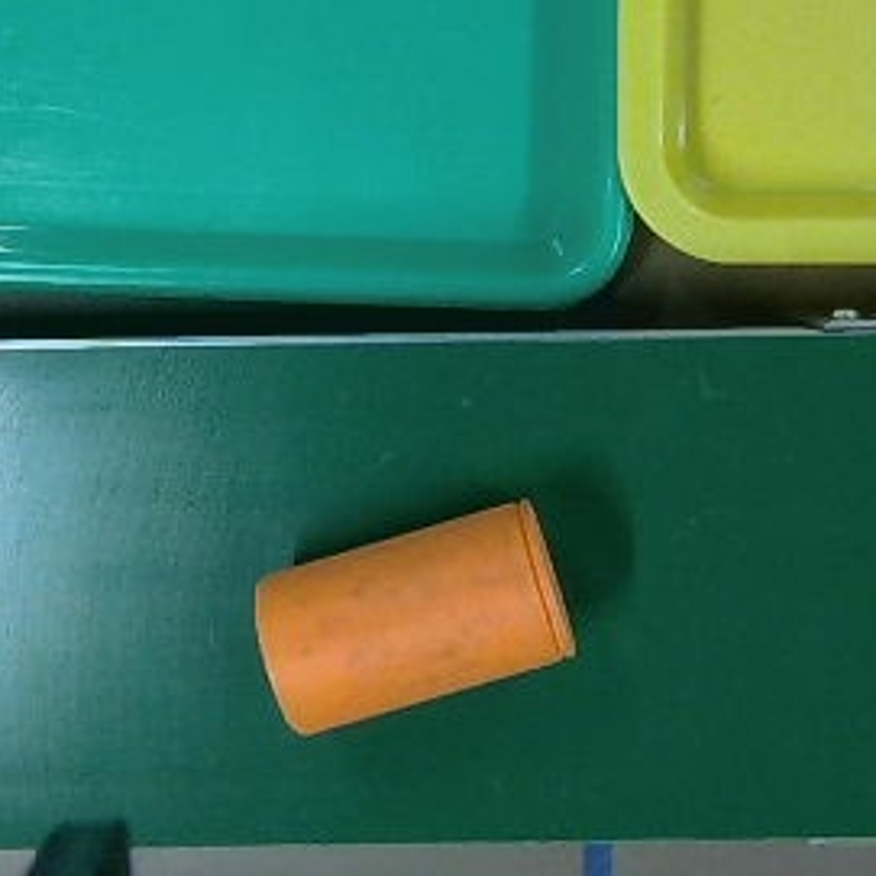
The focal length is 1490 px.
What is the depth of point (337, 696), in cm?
42.6
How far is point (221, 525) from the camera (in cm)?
44.3
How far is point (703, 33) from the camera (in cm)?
49.7
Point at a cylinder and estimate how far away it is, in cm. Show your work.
Location: (438, 612)
Edge pixels: (267, 661), (555, 576)
Apparent span = sqrt((555 - 267)^2 + (661 - 576)^2) = 300 px
Real span: about 8.5 cm
Distance from the camera = focal length * real span / apparent span = 1490 * 8.5 / 300 = 42.2 cm
